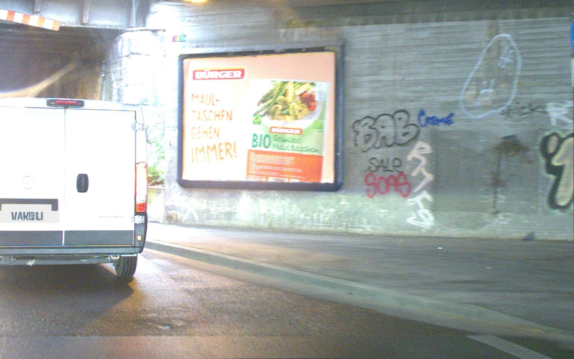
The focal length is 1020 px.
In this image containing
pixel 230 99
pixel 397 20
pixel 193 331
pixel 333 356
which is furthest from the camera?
pixel 230 99

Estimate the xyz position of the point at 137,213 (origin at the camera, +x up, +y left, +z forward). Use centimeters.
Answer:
(-44, 173, 1197)

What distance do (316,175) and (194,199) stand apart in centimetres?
300

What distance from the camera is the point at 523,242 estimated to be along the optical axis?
17.9m

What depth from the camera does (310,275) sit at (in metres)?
12.9

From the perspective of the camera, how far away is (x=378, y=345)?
8.73m

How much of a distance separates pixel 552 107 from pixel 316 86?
4.64 metres

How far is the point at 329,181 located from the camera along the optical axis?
1998 centimetres

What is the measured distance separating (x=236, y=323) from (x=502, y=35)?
34.0ft

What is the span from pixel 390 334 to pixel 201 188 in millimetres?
12486

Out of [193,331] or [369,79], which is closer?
[193,331]

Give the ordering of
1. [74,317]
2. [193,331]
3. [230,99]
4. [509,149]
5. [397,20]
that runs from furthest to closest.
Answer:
1. [230,99]
2. [397,20]
3. [509,149]
4. [74,317]
5. [193,331]

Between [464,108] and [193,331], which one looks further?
[464,108]

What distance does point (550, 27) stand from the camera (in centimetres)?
1787

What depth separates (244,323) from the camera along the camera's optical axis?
384 inches

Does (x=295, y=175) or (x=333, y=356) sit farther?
(x=295, y=175)

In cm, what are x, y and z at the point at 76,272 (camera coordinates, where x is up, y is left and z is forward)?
(-116, 253, 1245)

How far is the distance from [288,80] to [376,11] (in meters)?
2.25

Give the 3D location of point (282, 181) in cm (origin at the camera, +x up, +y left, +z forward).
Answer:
(-11, 5, 2047)

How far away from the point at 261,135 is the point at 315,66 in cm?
181

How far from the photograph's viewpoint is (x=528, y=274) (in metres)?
12.9

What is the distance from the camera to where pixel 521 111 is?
1816 centimetres

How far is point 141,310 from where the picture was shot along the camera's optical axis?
10.8 metres
